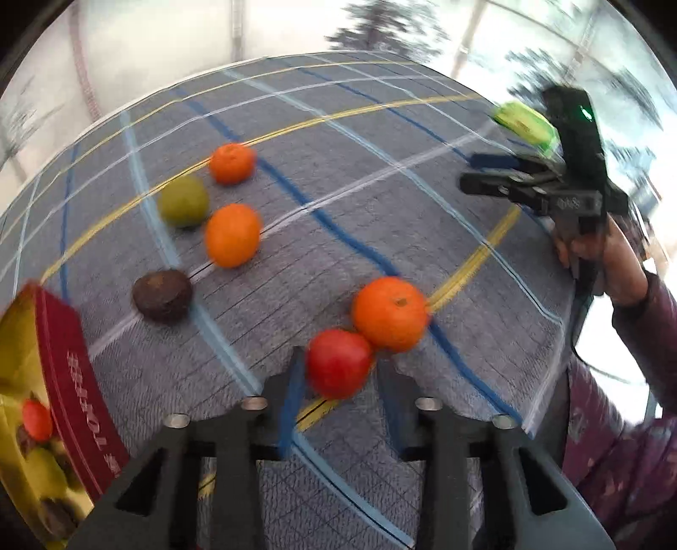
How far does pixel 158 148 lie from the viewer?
0.205 meters

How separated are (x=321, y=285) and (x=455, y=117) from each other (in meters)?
0.378

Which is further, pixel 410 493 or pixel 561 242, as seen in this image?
pixel 561 242

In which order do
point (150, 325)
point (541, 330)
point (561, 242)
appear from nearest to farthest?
point (150, 325) < point (541, 330) < point (561, 242)

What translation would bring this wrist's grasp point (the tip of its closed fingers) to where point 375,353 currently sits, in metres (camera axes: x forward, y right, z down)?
(0.001, 0.019, 0.000)

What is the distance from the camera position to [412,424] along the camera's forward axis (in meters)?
0.071

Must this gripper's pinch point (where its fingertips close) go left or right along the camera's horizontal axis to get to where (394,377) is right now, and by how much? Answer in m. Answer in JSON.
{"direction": "right", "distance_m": 0.022}

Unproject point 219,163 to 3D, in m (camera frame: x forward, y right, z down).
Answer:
(0.165, -0.090, -0.093)

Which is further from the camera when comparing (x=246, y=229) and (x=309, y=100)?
(x=309, y=100)

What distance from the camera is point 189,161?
19.6cm

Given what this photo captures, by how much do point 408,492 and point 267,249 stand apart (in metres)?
0.170

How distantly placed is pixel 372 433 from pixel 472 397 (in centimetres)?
6.6

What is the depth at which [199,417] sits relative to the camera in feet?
0.366

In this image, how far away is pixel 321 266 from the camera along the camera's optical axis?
0.532 feet

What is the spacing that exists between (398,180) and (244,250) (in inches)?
5.86

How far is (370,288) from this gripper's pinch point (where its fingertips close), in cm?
3.8

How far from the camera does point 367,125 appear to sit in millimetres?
258

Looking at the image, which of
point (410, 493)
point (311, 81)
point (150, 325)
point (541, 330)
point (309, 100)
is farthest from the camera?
point (311, 81)

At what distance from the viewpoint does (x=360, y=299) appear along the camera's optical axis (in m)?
0.131

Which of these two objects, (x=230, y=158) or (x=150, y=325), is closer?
(x=150, y=325)

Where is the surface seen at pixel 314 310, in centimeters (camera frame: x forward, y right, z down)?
(14.9, -1.4, 1.4)

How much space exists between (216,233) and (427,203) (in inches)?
6.60

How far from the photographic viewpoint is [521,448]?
5.0 cm

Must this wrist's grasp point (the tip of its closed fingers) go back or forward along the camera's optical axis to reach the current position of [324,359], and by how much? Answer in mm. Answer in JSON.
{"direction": "back", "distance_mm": 20}

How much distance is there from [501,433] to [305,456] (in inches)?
3.73

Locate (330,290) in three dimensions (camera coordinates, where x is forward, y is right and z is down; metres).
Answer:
(0.156, -0.005, 0.002)

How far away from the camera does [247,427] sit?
65 mm
